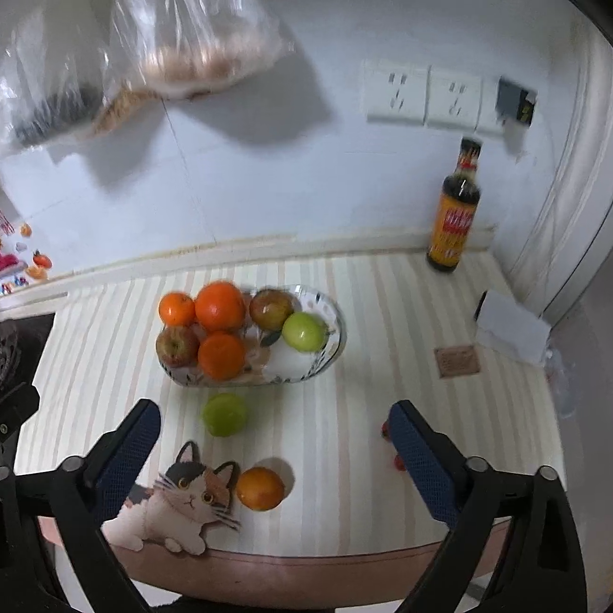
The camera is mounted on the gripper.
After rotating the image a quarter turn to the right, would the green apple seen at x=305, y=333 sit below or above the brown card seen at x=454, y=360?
Above.
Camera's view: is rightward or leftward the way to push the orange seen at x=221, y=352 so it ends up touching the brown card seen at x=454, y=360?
Rightward.
